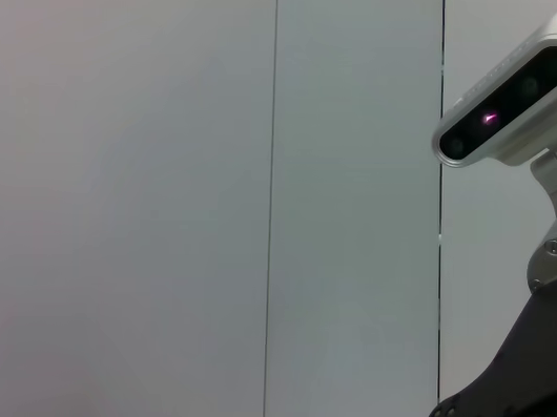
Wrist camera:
Give an estimate of the distance between the plain grey panelled wall at 160,151 and the spot at 104,258. Use m. about 0.090 m
Give an estimate of the distance between the spot at 53,178 and the spot at 188,405. Use m. about 0.203 m
Give an estimate of the distance between the spot at 106,390 and the spot at 245,368. Use m. about 0.138 m
Give an estimate of the distance between the spot at 231,264 and the spot at 61,407. Use m. about 0.173 m
Along the viewing direction, how far away is the plain grey panelled wall at 160,151 in m? about 0.474 m
Quick one: depth of the spot at 106,390 in m? about 0.438 m
camera to the spot at 53,178 distance pls
Use m. about 0.410 m
